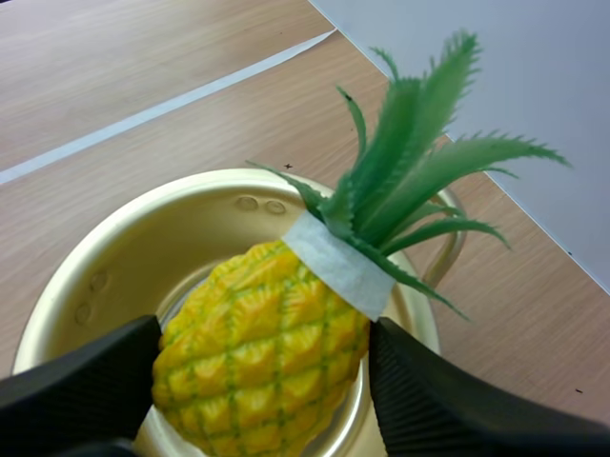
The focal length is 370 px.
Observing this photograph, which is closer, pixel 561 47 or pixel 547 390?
pixel 561 47

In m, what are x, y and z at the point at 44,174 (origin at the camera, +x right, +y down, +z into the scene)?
(-0.193, -0.042, 0.269)

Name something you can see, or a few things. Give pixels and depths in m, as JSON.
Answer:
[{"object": "pineapple", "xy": [268, 352], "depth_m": 0.088}]

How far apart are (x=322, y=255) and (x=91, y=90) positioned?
30.7 cm

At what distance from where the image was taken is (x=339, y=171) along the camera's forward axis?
0.268 meters

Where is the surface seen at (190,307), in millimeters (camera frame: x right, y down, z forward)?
(-32, 21, 101)

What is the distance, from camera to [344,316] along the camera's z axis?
97 millimetres

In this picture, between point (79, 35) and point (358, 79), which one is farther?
point (79, 35)

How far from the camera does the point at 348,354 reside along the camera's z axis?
0.099 metres

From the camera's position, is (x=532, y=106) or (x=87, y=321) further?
(x=532, y=106)

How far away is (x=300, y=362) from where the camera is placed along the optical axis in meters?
0.090

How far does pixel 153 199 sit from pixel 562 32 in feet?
0.692

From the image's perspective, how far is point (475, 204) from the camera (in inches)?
9.96

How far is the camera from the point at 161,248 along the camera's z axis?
192 mm

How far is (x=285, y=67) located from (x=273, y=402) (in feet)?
0.969

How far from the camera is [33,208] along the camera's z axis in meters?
0.256

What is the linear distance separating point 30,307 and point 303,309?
8.45 inches

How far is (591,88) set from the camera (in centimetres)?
17.5
